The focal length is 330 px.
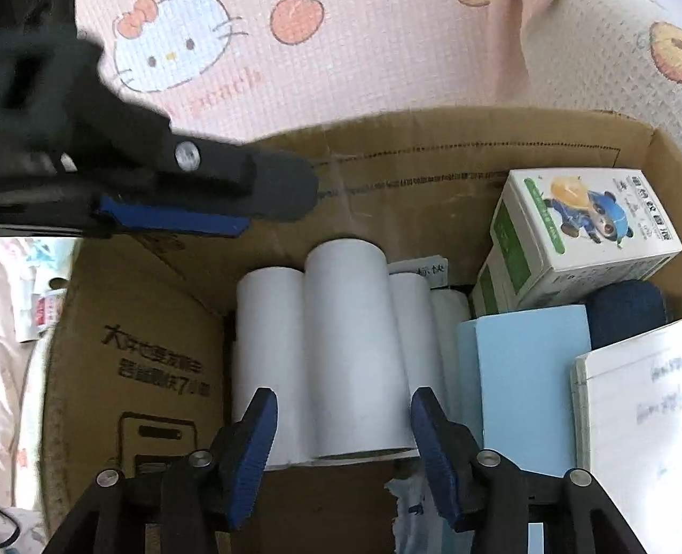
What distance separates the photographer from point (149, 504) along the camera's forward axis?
0.06 m

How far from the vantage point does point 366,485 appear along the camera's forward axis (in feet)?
0.64

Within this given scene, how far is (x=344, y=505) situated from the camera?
7.51 inches

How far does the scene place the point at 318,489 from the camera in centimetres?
19.9

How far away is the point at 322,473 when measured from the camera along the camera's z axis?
20.3 cm

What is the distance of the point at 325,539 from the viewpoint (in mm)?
180
